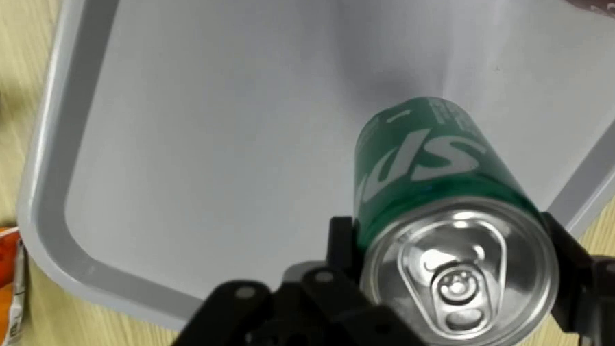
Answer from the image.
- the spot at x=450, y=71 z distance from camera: 26.4 centimeters
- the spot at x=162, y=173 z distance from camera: 30.3 centimeters
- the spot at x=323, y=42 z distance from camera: 26.4 centimeters
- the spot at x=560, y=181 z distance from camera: 28.6 centimeters
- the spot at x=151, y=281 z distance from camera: 33.8 centimeters
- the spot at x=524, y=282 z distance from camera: 13.2 centimeters
